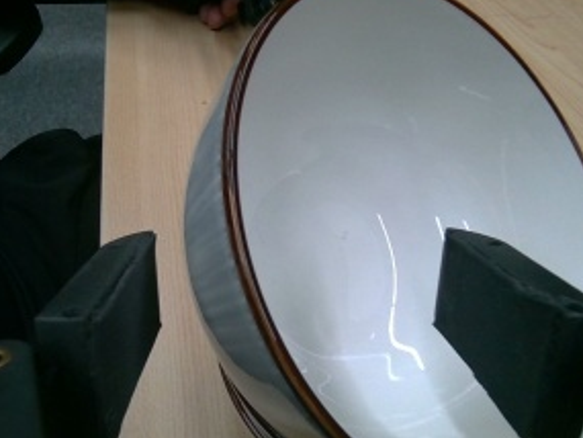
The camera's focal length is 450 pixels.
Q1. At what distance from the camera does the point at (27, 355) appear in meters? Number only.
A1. 0.060

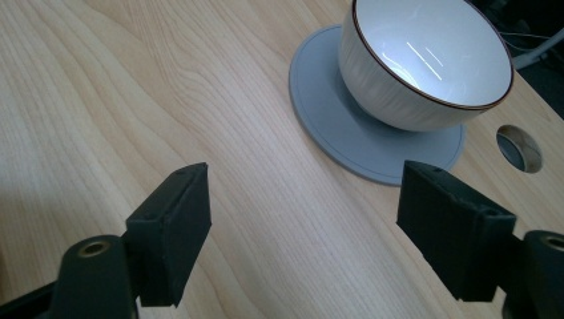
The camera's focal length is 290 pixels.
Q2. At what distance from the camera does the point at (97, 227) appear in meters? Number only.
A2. 0.155

